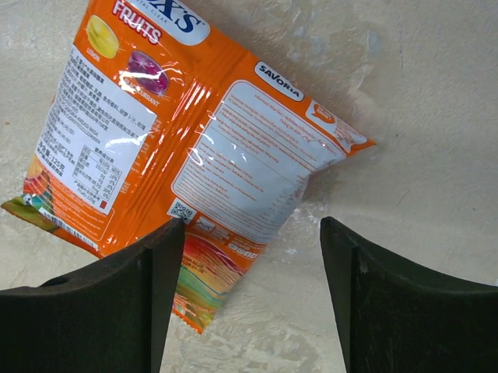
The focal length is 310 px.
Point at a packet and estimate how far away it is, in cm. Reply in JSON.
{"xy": [170, 123], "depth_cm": 12.5}
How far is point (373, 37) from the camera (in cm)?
13.5
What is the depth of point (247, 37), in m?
0.14
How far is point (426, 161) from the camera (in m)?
0.15
